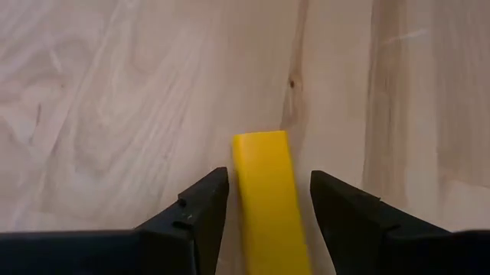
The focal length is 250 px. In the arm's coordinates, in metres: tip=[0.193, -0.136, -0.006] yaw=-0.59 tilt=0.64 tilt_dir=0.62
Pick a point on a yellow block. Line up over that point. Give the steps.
Yellow block: at (263, 199)
Going straight down, the gripper lands at: (270, 183)
Offset right in the image ~ -0.004 m
Offset up in the image ~ -0.007 m
Image right, in the arm's axes = (cos(yaw), sin(yaw)) = (cos(-0.59), sin(-0.59)) = (0.831, -0.556)
Image up, in the arm's axes = (-sin(yaw), cos(yaw)) = (0.556, 0.831)
Move = offset right * image right + offset up * image up = -0.004 * (0.831, -0.556) + (-0.007) * (0.556, 0.831) = (-0.007, -0.004) m
New position = tip + move = (0.193, -0.136) + (-0.007, -0.004) = (0.186, -0.140) m
Length of the move = sqrt((-0.007)**2 + (-0.004)**2) = 0.008 m
Lined up before the move (within 0.02 m)? 0.008 < 0.02, so yes
